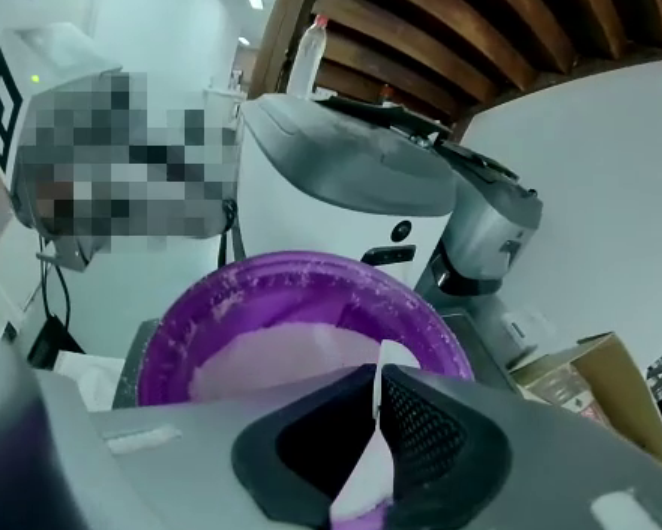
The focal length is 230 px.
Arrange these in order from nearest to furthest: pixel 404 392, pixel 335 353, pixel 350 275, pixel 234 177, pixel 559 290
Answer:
pixel 404 392 < pixel 350 275 < pixel 335 353 < pixel 234 177 < pixel 559 290

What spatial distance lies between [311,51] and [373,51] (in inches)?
34.90

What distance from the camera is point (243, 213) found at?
48.5 cm

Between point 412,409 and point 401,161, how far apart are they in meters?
0.36

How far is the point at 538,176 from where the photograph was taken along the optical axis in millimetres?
807

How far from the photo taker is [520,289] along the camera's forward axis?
0.96 metres

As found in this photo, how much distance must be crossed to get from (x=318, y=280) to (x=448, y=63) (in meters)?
1.44

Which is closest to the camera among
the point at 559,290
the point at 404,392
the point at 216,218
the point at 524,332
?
the point at 404,392

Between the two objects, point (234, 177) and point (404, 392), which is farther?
point (234, 177)

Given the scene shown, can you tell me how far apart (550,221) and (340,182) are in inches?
44.92

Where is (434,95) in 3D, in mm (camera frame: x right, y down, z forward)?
(635, -1138, 1173)

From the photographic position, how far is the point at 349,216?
0.37 m

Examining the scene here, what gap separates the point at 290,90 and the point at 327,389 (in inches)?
26.85

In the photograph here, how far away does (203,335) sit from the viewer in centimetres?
13.0

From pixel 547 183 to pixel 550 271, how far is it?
45.3 cm

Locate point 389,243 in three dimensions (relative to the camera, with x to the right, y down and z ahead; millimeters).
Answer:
(116, -42, 442)

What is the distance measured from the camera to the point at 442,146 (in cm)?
75.4

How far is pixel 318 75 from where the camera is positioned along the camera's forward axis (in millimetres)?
1176

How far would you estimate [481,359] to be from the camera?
31.6 cm

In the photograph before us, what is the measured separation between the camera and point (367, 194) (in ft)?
1.16

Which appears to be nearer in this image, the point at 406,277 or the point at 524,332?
the point at 406,277

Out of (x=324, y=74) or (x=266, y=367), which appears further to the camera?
(x=324, y=74)

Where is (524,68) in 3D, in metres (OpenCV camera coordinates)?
(0.955, -1.059, 0.668)
